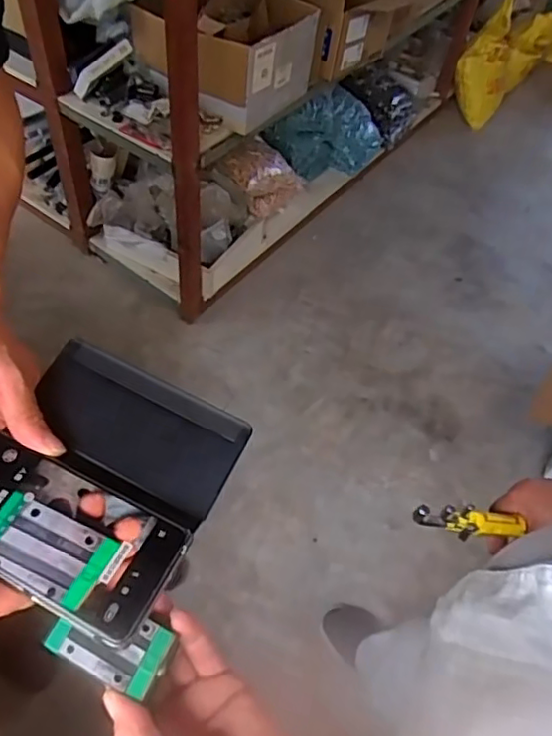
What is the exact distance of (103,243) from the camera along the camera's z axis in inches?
74.60

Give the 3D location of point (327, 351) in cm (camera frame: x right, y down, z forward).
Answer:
(15.6, -5.3, 183.1)

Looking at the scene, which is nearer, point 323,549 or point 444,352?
point 323,549

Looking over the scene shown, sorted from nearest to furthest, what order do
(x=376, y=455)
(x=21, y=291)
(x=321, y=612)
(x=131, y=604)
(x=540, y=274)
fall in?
1. (x=131, y=604)
2. (x=321, y=612)
3. (x=376, y=455)
4. (x=21, y=291)
5. (x=540, y=274)

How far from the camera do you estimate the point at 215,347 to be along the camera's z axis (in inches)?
70.66

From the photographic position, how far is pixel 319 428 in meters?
1.671

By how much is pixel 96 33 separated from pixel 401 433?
1372mm

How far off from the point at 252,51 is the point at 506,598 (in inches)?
52.11

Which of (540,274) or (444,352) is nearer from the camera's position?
(444,352)

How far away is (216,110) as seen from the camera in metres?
1.426

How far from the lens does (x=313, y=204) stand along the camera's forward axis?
87.87 inches

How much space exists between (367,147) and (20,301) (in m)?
1.440

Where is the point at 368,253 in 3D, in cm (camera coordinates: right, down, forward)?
(33.5, -41.8, 213.4)

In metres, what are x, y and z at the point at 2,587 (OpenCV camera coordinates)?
(-0.157, 0.126, 0.339)

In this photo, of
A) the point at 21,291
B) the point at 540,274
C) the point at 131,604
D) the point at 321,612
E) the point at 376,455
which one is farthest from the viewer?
the point at 540,274

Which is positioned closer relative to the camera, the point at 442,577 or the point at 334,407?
the point at 442,577

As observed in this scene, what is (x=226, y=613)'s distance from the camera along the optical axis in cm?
138.2

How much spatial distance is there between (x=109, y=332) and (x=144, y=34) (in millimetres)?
855

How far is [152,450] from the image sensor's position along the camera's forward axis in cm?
40.7

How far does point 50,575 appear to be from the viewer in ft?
1.113

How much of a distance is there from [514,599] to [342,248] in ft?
6.133

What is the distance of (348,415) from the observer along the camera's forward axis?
1703 millimetres

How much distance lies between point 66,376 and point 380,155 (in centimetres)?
221.8
